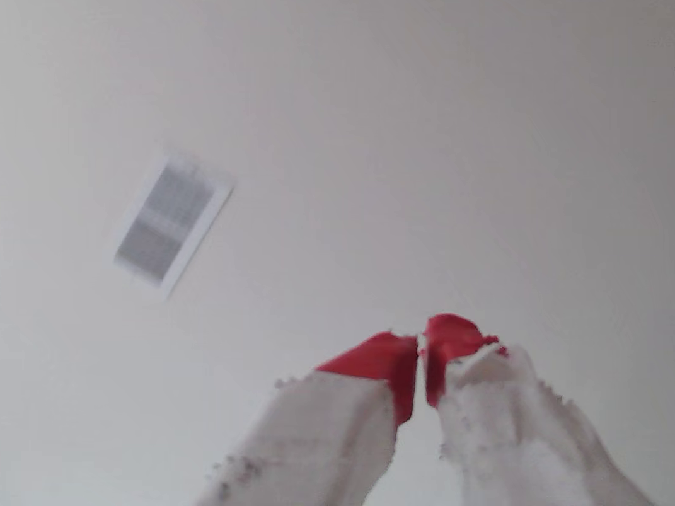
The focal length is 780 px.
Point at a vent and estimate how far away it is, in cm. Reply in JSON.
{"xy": [183, 195], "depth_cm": 101.0}
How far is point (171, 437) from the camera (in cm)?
100.5
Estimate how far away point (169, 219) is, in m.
1.01
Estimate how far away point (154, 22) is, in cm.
100.8
